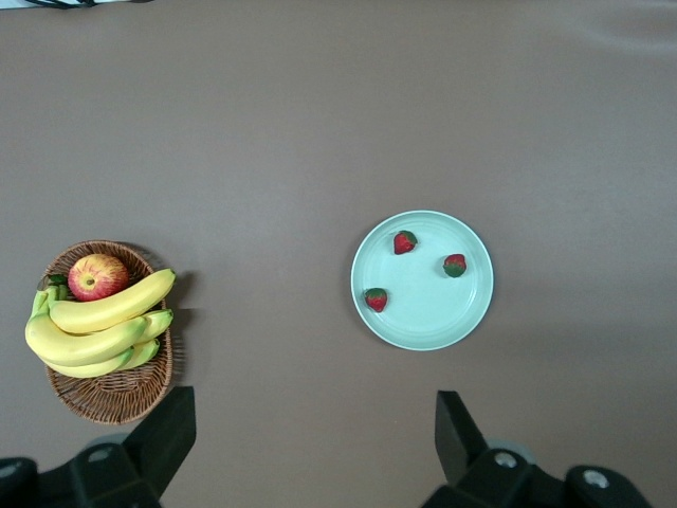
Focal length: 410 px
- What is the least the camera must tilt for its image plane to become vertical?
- 85 deg
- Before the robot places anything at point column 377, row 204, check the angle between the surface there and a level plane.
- 0 deg
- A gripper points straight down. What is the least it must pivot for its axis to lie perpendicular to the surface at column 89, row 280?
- 5 deg
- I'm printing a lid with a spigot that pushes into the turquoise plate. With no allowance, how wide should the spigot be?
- 18.8 cm
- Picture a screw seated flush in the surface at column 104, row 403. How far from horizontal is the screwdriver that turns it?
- 55 deg
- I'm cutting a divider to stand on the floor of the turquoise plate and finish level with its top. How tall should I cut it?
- 2.1 cm
